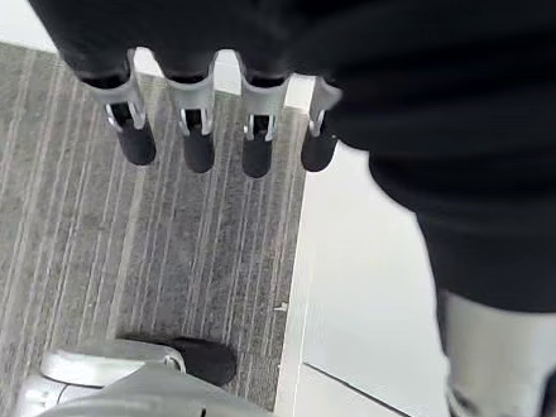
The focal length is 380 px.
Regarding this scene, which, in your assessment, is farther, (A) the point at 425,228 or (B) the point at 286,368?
(B) the point at 286,368

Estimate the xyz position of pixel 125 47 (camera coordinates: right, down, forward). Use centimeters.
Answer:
(-3.4, -3.6, 8.5)

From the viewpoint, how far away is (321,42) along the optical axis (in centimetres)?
6.2

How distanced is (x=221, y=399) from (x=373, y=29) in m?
0.121

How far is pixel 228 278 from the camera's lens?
612mm

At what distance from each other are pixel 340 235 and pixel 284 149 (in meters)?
0.239

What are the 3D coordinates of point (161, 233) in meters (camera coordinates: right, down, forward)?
(-0.183, 0.038, 0.597)

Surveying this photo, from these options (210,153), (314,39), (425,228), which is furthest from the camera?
(210,153)

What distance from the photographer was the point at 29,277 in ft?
1.771

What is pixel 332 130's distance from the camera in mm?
83

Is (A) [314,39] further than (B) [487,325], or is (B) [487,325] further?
(B) [487,325]

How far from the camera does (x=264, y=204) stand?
2.128ft

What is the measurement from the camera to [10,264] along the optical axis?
0.536 m

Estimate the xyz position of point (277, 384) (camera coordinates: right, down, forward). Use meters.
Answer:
(-0.001, 0.276, 0.605)

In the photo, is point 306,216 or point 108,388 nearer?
point 108,388

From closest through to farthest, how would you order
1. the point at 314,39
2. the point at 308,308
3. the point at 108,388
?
the point at 314,39 → the point at 108,388 → the point at 308,308

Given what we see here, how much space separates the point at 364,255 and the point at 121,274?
0.364m

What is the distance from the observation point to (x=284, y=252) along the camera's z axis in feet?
2.110

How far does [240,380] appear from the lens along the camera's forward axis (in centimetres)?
59.2

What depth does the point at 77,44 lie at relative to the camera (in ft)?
0.274

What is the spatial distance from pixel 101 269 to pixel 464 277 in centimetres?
57.4

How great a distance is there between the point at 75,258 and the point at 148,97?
28.0 centimetres

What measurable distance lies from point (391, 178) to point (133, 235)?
56.6 centimetres
